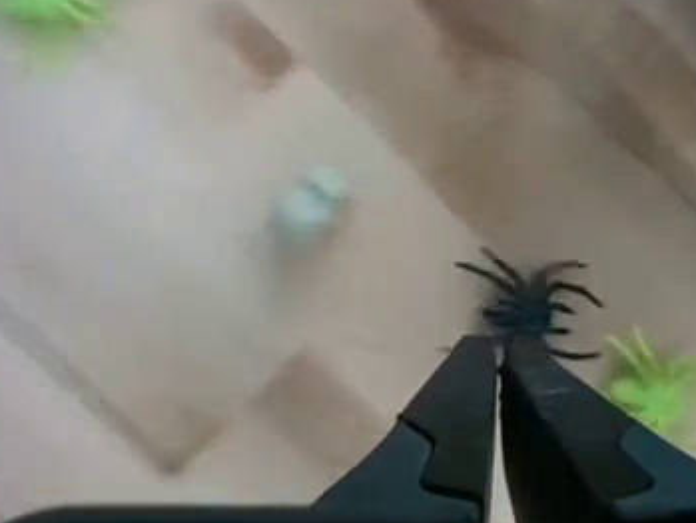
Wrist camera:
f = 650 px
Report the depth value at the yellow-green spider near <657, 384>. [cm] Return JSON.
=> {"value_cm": 13.3}
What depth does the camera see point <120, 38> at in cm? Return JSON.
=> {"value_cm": 14.8}
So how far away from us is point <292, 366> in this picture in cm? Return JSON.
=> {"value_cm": 14.6}
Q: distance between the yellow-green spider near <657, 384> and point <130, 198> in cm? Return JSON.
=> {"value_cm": 12.2}
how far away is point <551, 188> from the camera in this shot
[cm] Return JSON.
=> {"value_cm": 13.6}
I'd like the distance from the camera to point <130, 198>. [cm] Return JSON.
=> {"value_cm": 15.0}
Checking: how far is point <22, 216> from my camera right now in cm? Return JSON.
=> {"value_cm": 15.3}
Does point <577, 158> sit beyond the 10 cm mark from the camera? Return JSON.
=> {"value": true}
